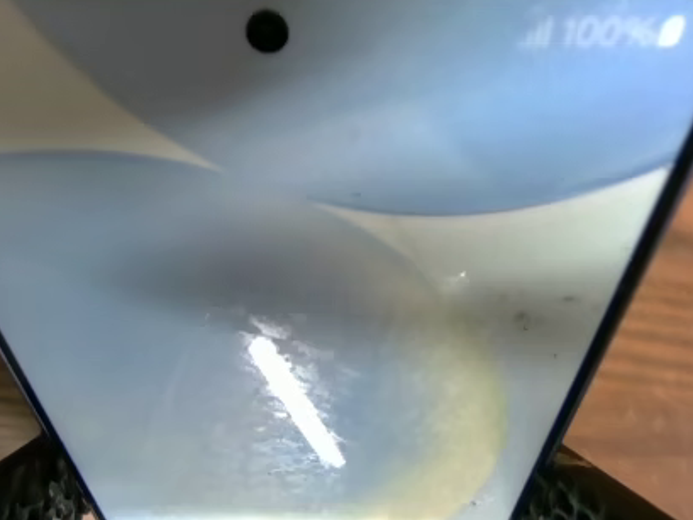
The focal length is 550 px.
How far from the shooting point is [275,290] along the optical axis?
6.7 centimetres

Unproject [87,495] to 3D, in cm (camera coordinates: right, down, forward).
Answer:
(-4.4, 4.0, 9.0)

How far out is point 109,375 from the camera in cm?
7.3

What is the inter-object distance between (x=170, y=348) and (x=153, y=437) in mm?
18

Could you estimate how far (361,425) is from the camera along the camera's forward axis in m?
0.080

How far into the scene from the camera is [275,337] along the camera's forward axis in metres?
0.072

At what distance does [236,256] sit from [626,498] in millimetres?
58

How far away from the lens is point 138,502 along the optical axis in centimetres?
8.8

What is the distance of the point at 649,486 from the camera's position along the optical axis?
0.587ft

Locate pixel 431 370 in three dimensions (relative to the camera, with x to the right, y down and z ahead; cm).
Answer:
(1.1, 1.5, 7.5)

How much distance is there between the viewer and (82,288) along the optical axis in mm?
66

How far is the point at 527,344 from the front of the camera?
7.2 cm

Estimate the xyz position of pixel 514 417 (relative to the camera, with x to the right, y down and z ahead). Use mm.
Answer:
(24, 22, 80)

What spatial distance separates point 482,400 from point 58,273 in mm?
58

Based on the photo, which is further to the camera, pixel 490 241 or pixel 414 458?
pixel 414 458

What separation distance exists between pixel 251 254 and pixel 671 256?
0.083 meters

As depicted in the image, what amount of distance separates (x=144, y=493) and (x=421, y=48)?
0.258 ft

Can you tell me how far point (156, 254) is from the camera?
64 mm

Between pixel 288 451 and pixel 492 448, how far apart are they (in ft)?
0.100

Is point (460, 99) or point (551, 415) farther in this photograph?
point (551, 415)
